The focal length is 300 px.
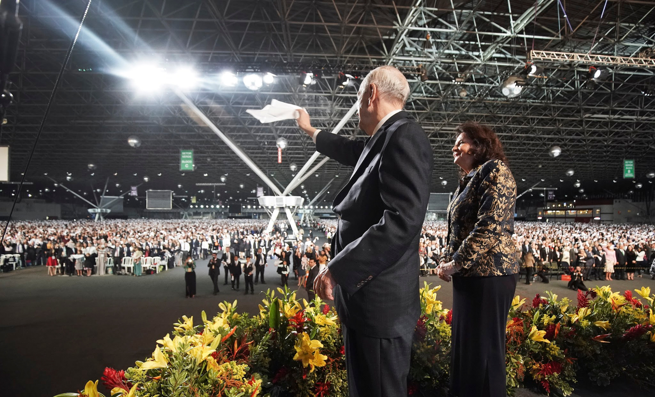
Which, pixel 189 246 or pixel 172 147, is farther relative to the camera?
pixel 172 147

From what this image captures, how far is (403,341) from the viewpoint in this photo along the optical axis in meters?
1.15

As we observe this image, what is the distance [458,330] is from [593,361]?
5.93 feet

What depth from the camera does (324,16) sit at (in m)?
9.63

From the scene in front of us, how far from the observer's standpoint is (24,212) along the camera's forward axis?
23344 mm

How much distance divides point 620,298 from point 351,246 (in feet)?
11.5

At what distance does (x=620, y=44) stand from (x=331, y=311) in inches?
563

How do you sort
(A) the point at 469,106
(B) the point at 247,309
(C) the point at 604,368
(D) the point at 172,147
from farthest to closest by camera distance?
(D) the point at 172,147 → (A) the point at 469,106 → (B) the point at 247,309 → (C) the point at 604,368

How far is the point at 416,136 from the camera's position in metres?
1.12

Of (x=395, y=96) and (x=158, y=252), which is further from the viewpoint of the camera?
(x=158, y=252)

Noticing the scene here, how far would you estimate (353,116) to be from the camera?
18.8 metres

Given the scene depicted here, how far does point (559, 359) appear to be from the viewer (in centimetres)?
239

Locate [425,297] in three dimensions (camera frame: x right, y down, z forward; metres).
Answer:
(0.85, 0.86, 2.61)

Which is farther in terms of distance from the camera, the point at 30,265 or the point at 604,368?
the point at 30,265

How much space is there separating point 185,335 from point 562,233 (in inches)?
1002

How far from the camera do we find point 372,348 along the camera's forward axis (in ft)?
3.71

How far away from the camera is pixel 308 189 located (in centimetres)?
5781

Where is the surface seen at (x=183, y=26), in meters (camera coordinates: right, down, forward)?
(-4.64, -5.55, 9.72)

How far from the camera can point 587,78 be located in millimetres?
9984

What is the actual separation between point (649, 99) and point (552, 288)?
46.9 ft

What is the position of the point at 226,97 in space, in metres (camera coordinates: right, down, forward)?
(-5.57, -5.57, 16.56)

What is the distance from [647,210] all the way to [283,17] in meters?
51.0

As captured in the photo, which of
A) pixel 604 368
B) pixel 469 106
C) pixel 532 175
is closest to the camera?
pixel 604 368
